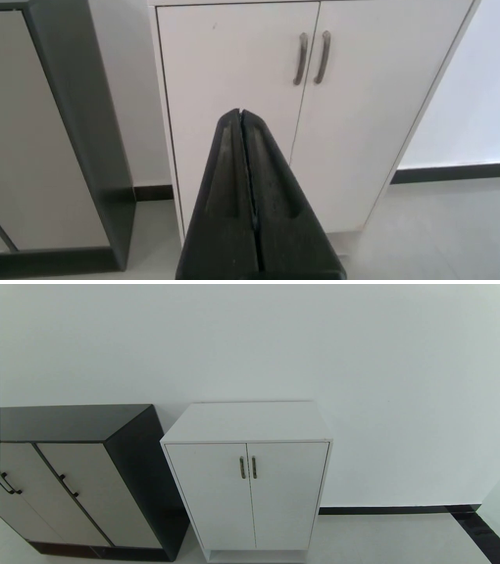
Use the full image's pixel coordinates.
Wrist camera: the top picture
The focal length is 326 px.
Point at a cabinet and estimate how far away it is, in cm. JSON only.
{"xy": [314, 101], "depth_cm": 61.7}
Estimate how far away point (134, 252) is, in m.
1.04
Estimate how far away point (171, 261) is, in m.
1.01
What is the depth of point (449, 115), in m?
1.08
